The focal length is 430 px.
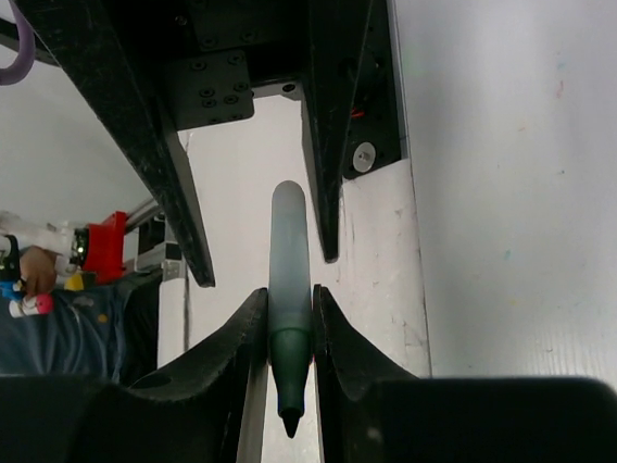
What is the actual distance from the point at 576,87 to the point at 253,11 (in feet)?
0.791

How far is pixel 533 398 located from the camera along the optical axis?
0.105 feet

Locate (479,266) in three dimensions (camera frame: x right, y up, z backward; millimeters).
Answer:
(130, -27, -324)

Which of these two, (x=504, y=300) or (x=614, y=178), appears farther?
(x=504, y=300)

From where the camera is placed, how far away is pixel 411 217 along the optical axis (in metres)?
0.379

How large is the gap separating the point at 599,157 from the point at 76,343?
879mm

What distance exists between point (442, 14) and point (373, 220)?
7.61 inches

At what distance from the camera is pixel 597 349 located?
0.840ft

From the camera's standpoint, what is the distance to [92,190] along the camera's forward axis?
4.615 feet

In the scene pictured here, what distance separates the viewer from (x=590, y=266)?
0.871 ft

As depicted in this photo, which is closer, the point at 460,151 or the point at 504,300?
the point at 504,300

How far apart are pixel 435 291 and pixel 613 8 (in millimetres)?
227

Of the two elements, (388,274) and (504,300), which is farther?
(388,274)

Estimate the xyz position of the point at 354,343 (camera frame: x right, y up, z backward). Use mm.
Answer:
(10, -24, -91)

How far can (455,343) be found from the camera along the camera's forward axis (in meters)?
0.331

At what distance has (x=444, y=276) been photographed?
0.346 meters

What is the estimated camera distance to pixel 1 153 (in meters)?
1.196

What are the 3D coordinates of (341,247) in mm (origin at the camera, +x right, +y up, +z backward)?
(34, -16, -447)

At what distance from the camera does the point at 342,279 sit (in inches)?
17.28

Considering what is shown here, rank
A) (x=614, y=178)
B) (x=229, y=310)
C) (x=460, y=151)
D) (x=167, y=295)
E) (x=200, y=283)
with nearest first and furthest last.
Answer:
(x=200, y=283), (x=614, y=178), (x=460, y=151), (x=229, y=310), (x=167, y=295)

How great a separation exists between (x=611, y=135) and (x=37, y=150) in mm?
1401

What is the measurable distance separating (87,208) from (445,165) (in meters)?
1.361

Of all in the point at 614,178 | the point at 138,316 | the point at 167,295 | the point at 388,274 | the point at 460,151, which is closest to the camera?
the point at 614,178
